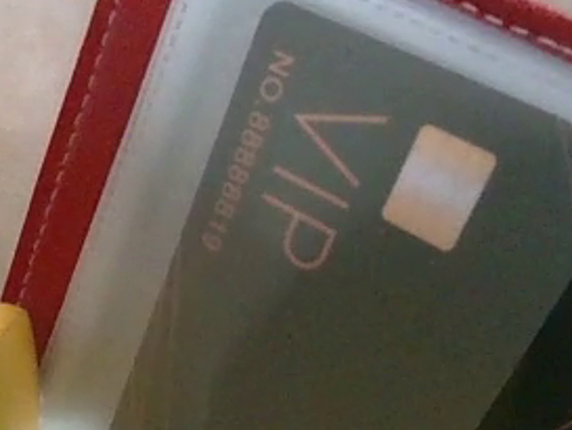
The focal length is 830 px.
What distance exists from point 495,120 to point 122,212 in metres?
0.05

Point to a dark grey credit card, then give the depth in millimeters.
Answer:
(367, 294), 95 millimeters

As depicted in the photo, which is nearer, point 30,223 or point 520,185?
point 520,185

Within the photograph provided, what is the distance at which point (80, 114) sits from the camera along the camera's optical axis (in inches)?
4.52

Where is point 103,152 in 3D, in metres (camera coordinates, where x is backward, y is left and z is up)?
(-0.113, 0.025, 0.009)

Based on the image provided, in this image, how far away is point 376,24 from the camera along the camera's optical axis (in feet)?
0.31

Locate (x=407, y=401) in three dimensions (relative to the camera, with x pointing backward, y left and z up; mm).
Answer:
(-94, -14, -21)

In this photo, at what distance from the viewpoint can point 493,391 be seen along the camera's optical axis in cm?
9.1

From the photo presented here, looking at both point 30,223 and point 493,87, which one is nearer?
point 493,87

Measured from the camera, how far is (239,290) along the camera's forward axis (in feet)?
0.34

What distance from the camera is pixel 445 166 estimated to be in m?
0.09

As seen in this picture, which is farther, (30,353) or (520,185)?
(30,353)

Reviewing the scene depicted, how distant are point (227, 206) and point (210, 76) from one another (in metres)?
0.02

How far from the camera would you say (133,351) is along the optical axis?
0.11 meters

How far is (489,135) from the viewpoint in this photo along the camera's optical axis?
89mm

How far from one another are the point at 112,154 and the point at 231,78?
22 mm

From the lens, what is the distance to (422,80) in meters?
0.09

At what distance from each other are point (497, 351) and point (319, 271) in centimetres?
2.2
